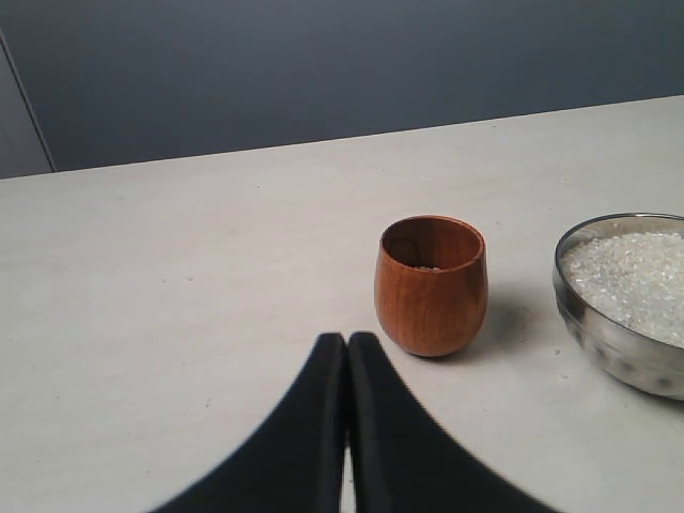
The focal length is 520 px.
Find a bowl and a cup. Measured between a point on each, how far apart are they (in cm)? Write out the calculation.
Bowl: at (644, 362), depth ≈ 28.4 cm
Cup: at (423, 314), depth ≈ 32.5 cm
Gap across the image ≈ 11.3 cm
Depth gap = 32.5 - 28.4 = 4.1 cm
Straight-line distance = sqrt(gap across the image^2 + depth gap^2) = sqrt(11.3^2 + 4.1^2) = 12.0 cm
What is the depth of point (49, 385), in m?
0.36
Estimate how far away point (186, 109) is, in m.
0.91
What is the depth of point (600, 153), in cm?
62.4
